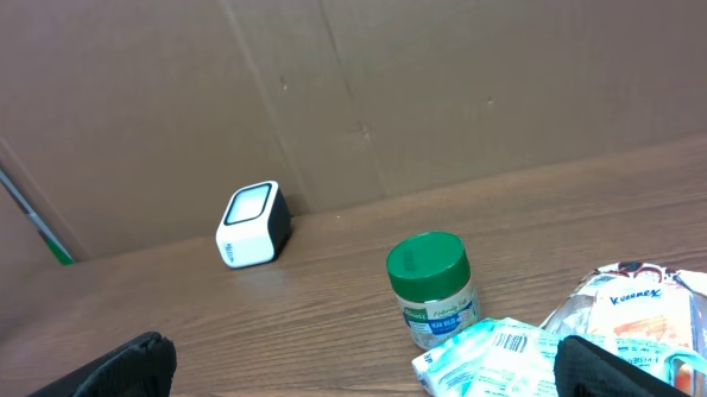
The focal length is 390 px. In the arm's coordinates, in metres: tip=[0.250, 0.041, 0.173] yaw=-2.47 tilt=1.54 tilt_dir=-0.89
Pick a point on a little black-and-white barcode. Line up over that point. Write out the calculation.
Little black-and-white barcode: at (509, 341)
Going straight down, the gripper lands: below the image
Offset right in the image ≈ 0.050 m
Offset up in the image ≈ 0.113 m
Image right, in the arm's axes = (cos(yaw), sin(yaw)) = (cos(-2.47), sin(-2.47)) = (-0.783, -0.622)
Image up, in the arm's axes = (-sin(yaw), cos(yaw)) = (0.622, -0.783)
Move = offset right × image right + offset up × image up = 0.050 × (-0.783, -0.622) + 0.113 × (0.622, -0.783) = (0.031, -0.120) m
Target = tip + move = (0.250, 0.041) + (0.031, -0.120) = (0.281, -0.079) m
Length of the move = √(0.031² + (-0.120)²) = 0.124 m
Lined up to begin with (within 0.02 m)? 0.124 ≥ 0.02, so no
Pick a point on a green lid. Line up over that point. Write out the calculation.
Green lid: at (433, 284)
Going straight down, the gripper lands: below the image
Offset right in the image ≈ 0.012 m
Offset up in the image ≈ 0.163 m
Image right, in the arm's axes = (cos(yaw), sin(yaw)) = (cos(-2.47), sin(-2.47)) = (-0.783, -0.622)
Image up, in the arm's axes = (-sin(yaw), cos(yaw)) = (0.622, -0.783)
Move = offset right × image right + offset up × image up = 0.012 × (-0.783, -0.622) + 0.163 × (0.622, -0.783) = (0.092, -0.135) m
Target = tip + move = (0.250, 0.041) + (0.092, -0.135) = (0.342, -0.094) m
Length of the move = √(0.092² + (-0.135)²) = 0.163 m
Lined up to begin with (within 0.02 m)? 0.163 ≥ 0.02, so no
